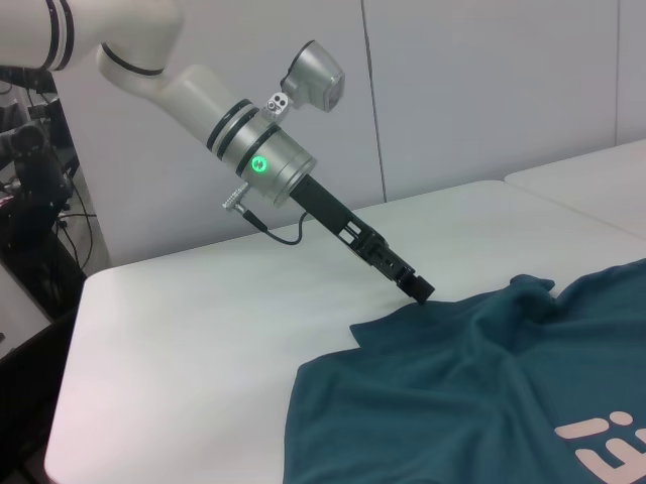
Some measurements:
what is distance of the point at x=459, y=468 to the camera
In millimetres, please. 376 mm
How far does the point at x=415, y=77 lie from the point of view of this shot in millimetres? 858 mm
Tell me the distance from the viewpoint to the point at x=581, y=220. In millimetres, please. 720 mm
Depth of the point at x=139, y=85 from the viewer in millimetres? 488 mm
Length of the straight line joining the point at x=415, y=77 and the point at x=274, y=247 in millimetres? 312 mm
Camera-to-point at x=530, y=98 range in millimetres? 917 mm
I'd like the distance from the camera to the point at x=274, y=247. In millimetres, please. 800 mm
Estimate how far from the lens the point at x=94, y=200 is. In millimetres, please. 811 mm
